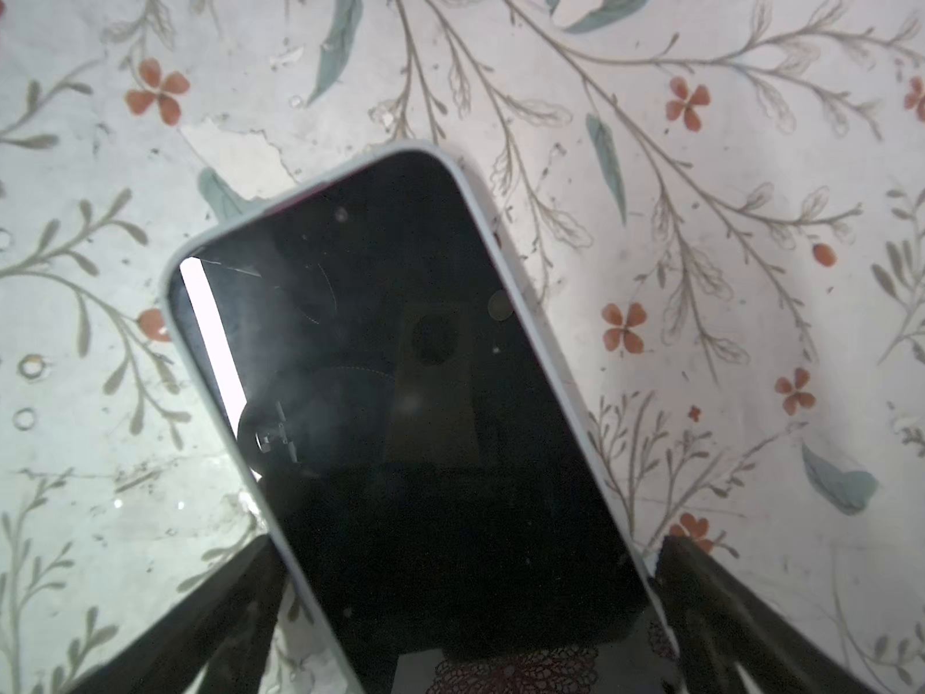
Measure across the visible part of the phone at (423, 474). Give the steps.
Physical size: about 12.1 cm
Endpoints: (290, 195), (510, 655)
Apparent size = sqrt((510 - 290)^2 + (655 - 195)^2) = 510 px
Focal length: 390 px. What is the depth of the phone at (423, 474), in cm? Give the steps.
Depth = focal length * physical size / apparent size = 390 * 12.1 / 510 = 9.3 cm
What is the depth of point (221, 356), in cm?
9.2
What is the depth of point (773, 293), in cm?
11.3
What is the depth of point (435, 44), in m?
0.10
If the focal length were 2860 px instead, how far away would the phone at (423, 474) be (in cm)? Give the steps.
Depth = focal length * physical size / apparent size = 2860 * 12.1 / 510 = 67.9 cm
